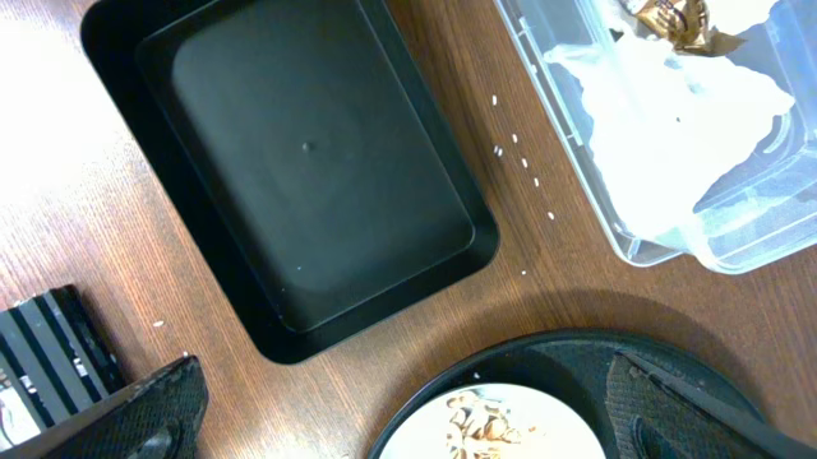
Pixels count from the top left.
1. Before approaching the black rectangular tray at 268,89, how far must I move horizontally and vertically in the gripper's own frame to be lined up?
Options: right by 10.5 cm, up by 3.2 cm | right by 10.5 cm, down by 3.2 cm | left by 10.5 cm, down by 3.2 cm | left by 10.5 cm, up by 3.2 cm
left by 10.5 cm, up by 3.2 cm
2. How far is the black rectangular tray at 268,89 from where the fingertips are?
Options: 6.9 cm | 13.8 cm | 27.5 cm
27.5 cm
